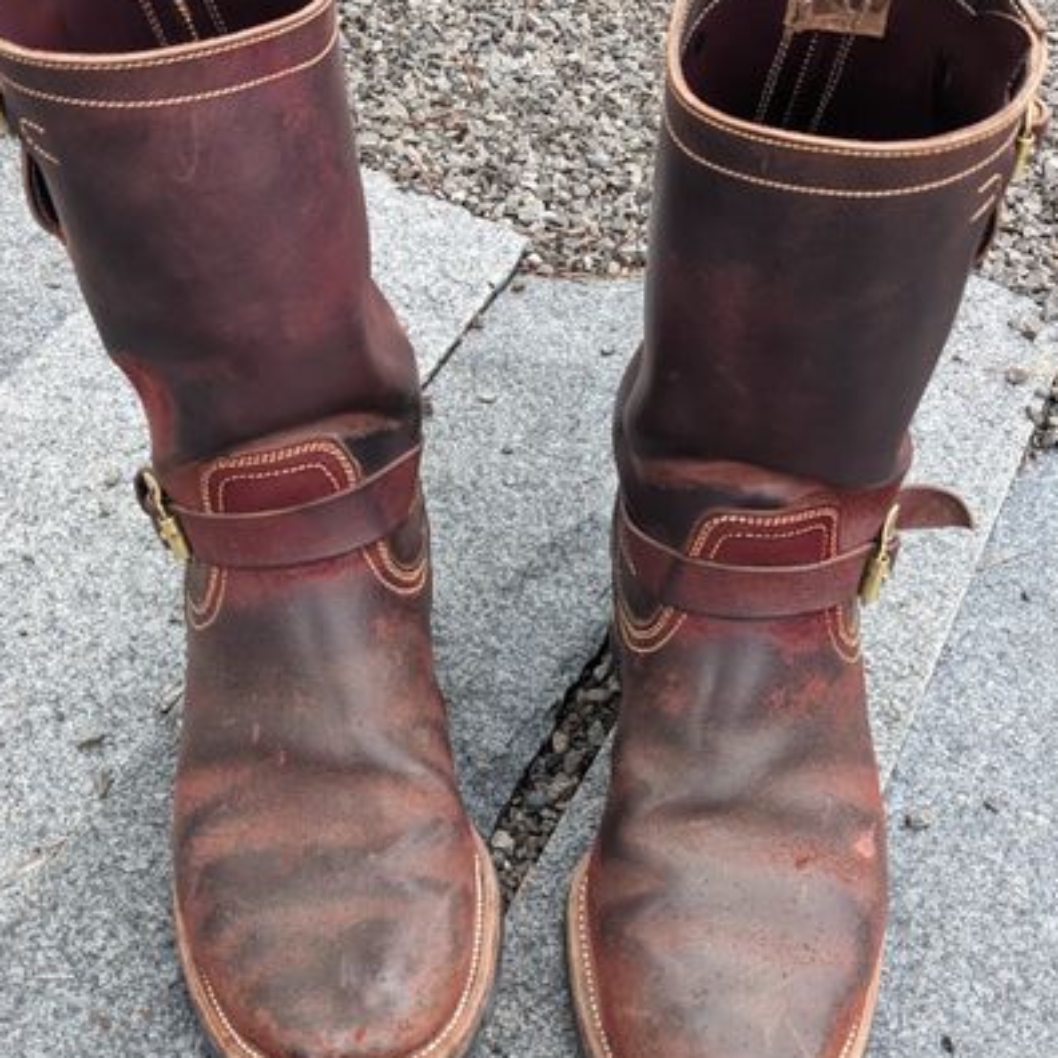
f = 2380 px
How much distance lies between the concrete paving slab located at (524, 516) and the brass buckle located at (883, 559), point to point? -> 9.1 in
How much distance separates the camera from the brass buckle located at (883, 559)? -> 33.3 in
Tell me which of the surface at (551, 976) and the concrete paving slab located at (524, 516) sits nearer to the lens. -> The surface at (551, 976)
Tell me which of the surface at (1029, 297) and the surface at (25, 70) is more distant from the lens. -> The surface at (1029, 297)
How far into the scene is the surface at (404, 150), counting from the camera? -> 49.2 in
What's the distance between the surface at (1029, 297) and the surface at (25, 70)? -> 23.2 in
